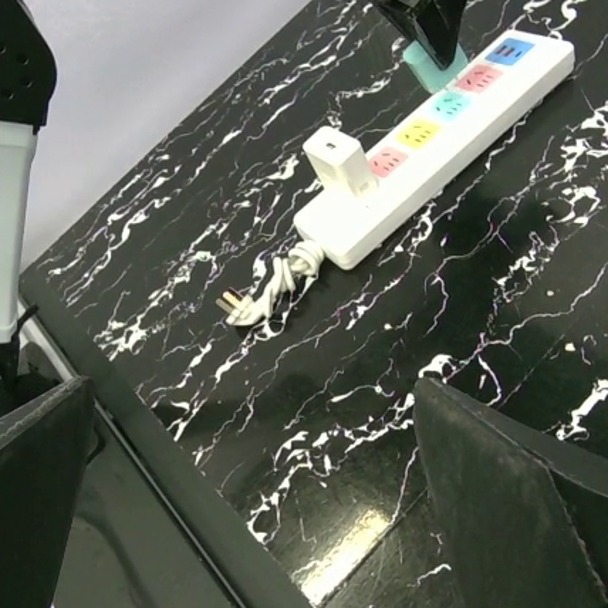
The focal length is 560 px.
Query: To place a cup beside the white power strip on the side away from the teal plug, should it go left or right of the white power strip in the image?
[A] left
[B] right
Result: B
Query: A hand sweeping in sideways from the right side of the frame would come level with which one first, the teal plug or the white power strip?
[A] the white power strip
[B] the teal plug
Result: A
